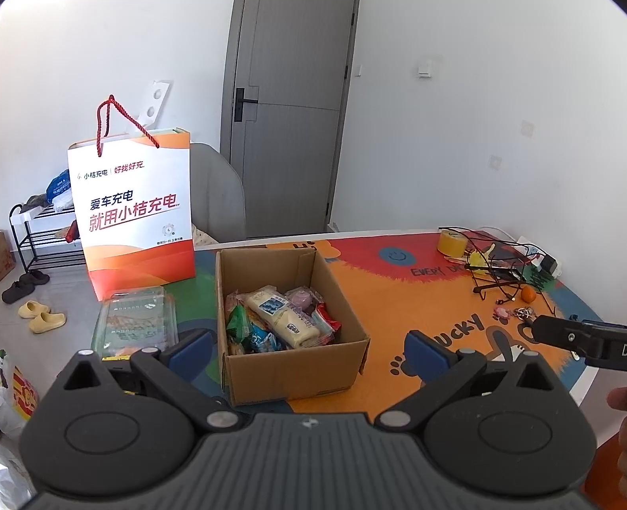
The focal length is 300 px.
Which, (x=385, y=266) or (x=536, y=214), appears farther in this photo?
(x=536, y=214)

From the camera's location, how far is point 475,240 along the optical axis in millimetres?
868

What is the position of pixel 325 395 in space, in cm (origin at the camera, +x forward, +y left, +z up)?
(34.2, -1.6, -17.6)

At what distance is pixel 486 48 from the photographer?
822 millimetres

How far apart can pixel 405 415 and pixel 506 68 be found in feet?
4.132

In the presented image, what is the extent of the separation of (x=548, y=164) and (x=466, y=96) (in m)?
0.480

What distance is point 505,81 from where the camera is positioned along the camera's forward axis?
0.798 meters

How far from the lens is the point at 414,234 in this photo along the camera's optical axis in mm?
829

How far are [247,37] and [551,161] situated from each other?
1.810 metres

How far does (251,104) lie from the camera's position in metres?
1.747

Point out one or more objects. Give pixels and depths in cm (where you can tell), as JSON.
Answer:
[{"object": "desk", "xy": [391, 299], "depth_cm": 54.1}, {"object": "clear plastic tray", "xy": [133, 318]}, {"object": "snacks", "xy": [278, 317], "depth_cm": 36.7}, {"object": "open cardboard box", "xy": [292, 366], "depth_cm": 28.4}]

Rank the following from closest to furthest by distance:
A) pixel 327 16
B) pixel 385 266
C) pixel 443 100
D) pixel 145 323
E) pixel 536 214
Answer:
pixel 145 323 → pixel 385 266 → pixel 536 214 → pixel 443 100 → pixel 327 16

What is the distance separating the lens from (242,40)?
4.893ft

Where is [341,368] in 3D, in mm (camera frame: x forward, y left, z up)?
(310, -31, -126)

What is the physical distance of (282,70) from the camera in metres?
1.695

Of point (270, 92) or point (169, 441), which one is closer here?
point (169, 441)

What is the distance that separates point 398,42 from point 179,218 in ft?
5.239

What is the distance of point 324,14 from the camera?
5.102 ft
